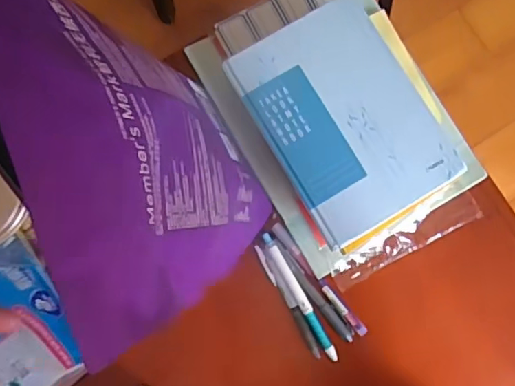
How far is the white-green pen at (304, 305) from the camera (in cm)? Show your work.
Edge pixels: (263, 233), (336, 361)
Real span parallel to the image plane ≈ 14.7 cm
Apparent span = √((336 - 263)² + (361 - 233)²) = 147 px
Focal length ≈ 550 px
Distance = focal length · real span / apparent span = 550 · 14.7 / 147 = 55.0 cm
